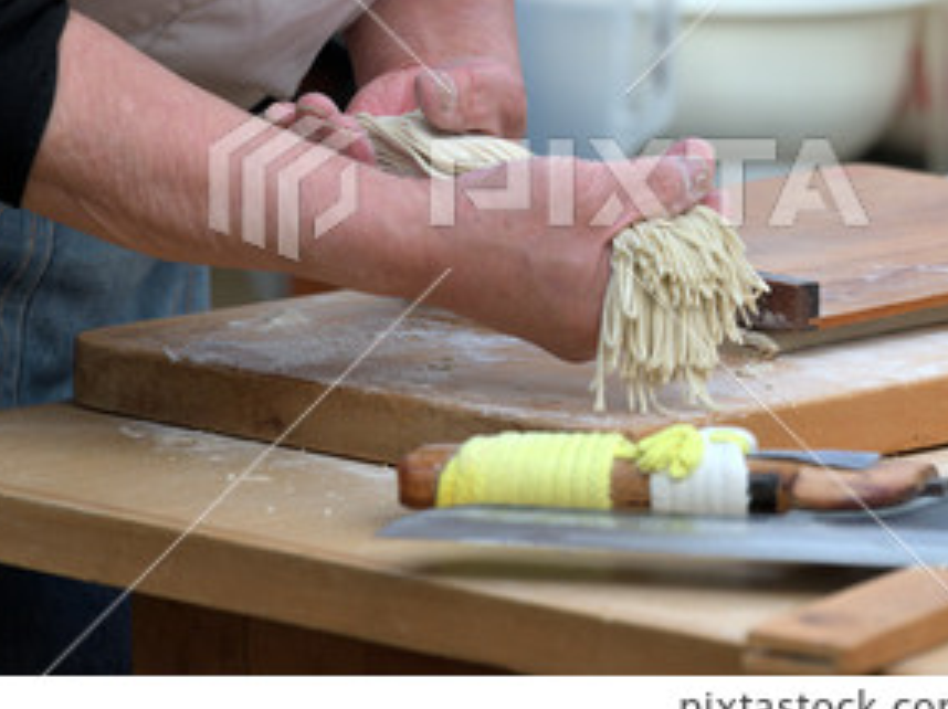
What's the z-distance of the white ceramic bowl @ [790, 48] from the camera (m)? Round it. 2.9 meters
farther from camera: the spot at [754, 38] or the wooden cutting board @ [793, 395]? the spot at [754, 38]
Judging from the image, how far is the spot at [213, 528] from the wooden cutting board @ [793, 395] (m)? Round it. 0.3 meters
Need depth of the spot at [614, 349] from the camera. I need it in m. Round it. 1.6 meters
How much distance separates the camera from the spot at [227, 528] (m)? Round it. 1.5 meters
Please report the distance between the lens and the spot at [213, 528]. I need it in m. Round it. 1.5 meters
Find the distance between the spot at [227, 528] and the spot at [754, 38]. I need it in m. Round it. 1.5 meters
